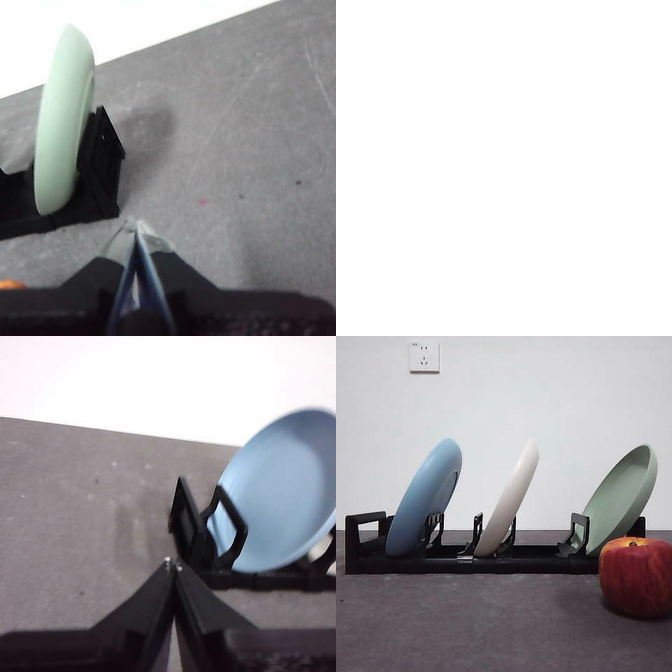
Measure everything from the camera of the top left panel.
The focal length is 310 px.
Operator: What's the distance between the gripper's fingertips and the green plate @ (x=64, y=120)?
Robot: 15.1cm
